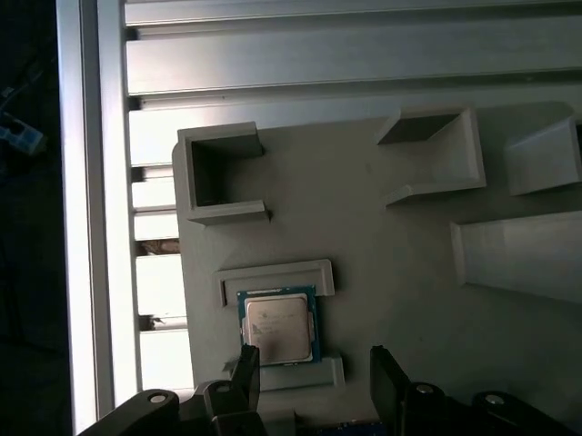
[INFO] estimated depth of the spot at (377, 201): 187mm
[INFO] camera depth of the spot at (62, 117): 193mm
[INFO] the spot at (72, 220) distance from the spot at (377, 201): 162mm
